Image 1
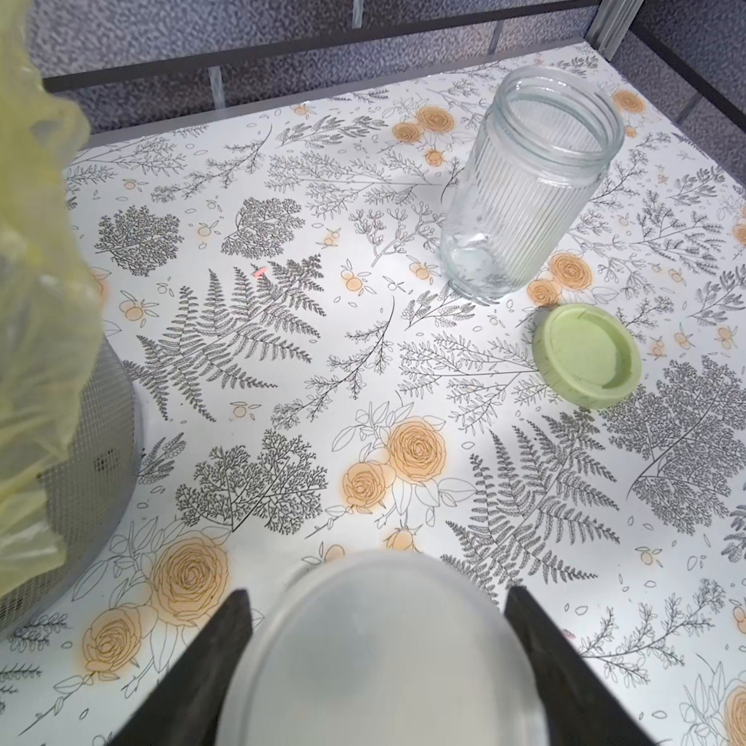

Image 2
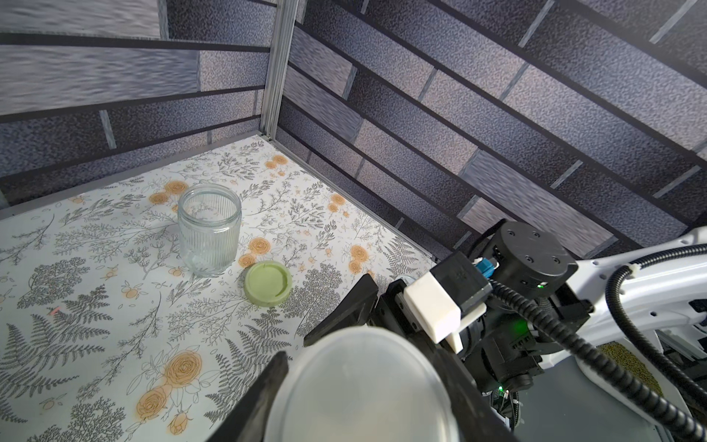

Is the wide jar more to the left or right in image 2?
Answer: left
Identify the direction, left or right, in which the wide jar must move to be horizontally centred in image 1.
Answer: left
